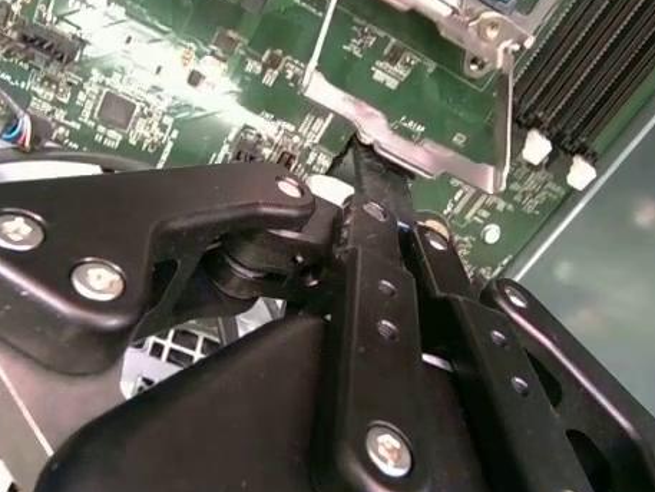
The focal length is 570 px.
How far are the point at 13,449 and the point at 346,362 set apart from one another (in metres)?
0.039

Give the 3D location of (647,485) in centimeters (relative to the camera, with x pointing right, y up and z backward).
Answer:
(4.8, -3.6, -8.8)

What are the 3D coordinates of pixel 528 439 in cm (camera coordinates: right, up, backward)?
(2.6, -2.5, -7.6)

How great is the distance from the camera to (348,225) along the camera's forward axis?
0.117m

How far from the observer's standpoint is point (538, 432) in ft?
0.257

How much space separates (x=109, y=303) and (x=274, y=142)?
0.141 meters

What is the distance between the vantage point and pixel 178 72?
0.187m

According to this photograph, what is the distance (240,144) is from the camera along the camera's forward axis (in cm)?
20.2

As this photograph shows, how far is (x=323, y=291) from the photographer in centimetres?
10.0

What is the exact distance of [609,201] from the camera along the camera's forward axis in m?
0.202

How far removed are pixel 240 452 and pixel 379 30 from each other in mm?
153

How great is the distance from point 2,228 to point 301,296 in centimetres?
6.0

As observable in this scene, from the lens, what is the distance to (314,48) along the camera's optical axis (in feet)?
0.603

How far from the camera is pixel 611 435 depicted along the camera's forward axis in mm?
98

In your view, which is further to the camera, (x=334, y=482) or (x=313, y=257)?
(x=313, y=257)

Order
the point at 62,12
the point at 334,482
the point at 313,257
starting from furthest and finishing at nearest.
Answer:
the point at 62,12, the point at 313,257, the point at 334,482

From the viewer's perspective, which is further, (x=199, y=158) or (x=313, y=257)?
(x=199, y=158)
